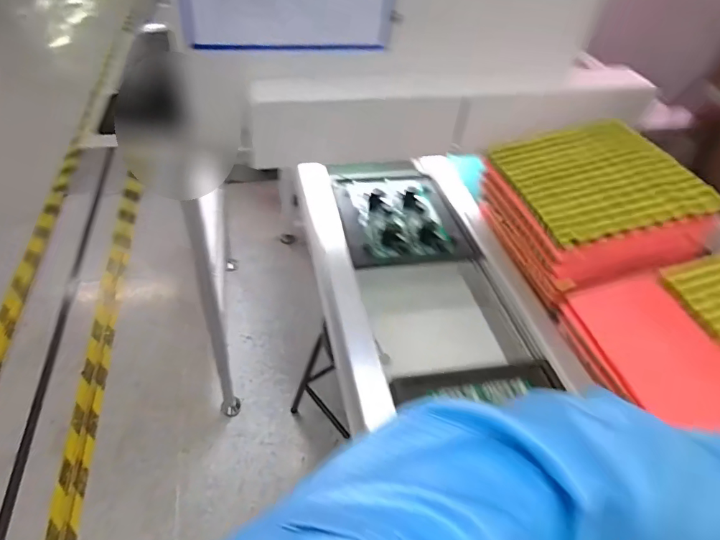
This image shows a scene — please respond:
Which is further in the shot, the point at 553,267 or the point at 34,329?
the point at 34,329

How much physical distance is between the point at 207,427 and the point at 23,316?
85.5 centimetres

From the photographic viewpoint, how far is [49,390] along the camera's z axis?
136.4cm

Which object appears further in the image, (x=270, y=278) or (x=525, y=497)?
(x=270, y=278)

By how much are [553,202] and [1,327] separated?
1734 millimetres

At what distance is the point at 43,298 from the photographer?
5.373 ft

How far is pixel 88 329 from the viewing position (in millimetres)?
1526

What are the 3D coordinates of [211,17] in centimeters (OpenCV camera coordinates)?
(-23.7, -40.0, 71.4)

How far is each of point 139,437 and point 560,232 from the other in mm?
1256

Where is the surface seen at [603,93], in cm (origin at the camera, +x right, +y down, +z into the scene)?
(44.4, -32.5, 87.8)

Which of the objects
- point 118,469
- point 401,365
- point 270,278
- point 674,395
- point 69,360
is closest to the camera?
point 674,395

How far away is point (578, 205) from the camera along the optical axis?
70.0 cm

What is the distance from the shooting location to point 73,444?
1.249m

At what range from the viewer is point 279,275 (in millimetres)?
1761

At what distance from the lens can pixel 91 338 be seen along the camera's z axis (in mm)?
1508

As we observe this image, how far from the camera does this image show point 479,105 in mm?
765

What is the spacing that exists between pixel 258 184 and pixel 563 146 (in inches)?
49.90

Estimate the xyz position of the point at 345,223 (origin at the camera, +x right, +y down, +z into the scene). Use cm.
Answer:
(-3.0, -8.8, 86.9)

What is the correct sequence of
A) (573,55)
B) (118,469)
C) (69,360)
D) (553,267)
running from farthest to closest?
(69,360) > (118,469) > (573,55) > (553,267)

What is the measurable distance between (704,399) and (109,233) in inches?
79.52

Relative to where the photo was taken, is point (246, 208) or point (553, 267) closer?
point (553, 267)

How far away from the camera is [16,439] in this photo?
1.248m

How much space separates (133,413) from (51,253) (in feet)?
2.987
